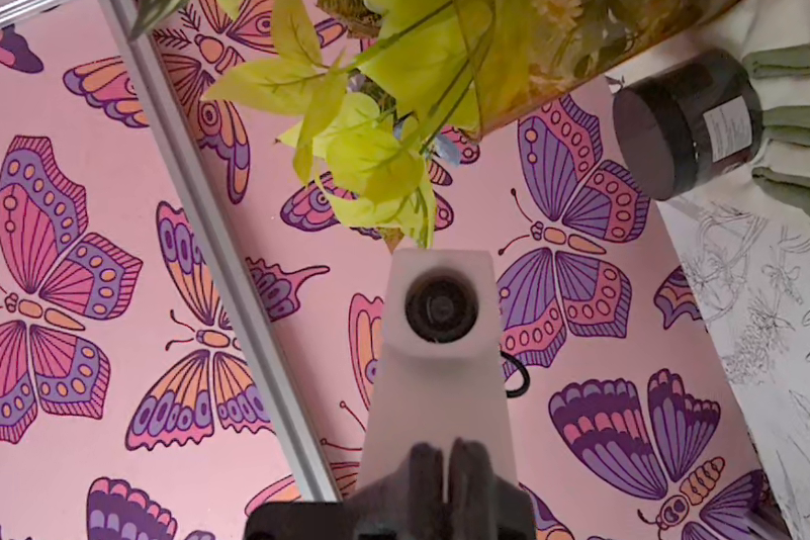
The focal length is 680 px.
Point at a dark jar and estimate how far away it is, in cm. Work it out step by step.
Position in the image: (684, 113)
Opposite edges: (666, 70), (711, 178)
Span in the image = sqrt((711 - 666)^2 + (178 - 70)^2) = 117 px
Actual span: about 6.4 cm
Distance from the camera = focal length * actual span / span in the image = 680 * 6.4 / 117 = 37.2 cm
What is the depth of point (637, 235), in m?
0.701
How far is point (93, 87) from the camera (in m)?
0.672
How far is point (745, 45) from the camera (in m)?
0.377
